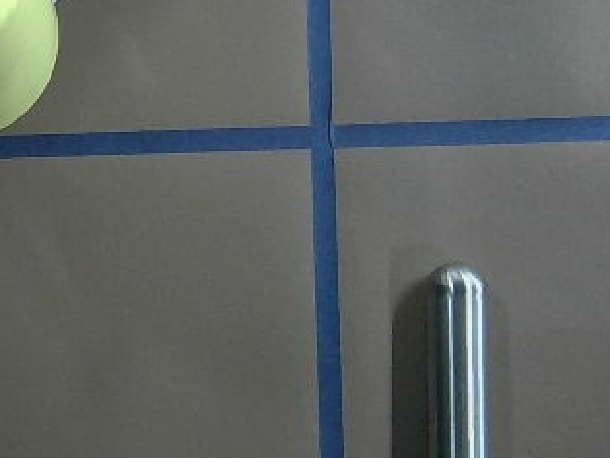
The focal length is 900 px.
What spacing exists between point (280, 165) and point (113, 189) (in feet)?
0.23

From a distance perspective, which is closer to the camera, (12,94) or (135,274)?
(12,94)

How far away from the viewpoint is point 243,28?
0.37m

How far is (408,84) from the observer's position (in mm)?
376

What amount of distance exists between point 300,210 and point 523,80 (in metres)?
0.11

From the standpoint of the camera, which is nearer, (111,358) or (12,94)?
(12,94)

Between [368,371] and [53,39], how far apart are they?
0.19 metres

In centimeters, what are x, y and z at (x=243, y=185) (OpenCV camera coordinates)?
(-2.5, -1.8, 37.4)

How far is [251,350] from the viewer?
37.6cm

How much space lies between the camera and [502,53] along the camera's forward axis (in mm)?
377

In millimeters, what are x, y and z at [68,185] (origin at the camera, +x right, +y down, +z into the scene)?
(-98, -18, 371)

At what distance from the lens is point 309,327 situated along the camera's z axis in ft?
1.24

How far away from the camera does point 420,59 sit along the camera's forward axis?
37.6 cm

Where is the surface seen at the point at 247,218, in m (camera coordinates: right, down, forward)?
(-0.024, -0.004, 0.375)

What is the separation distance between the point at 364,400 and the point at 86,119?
164 mm

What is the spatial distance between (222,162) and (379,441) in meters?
0.13

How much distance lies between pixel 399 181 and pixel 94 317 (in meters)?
0.14

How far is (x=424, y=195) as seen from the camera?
1.238 ft

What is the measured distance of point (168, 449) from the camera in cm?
37.6

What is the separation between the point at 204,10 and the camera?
0.37 metres
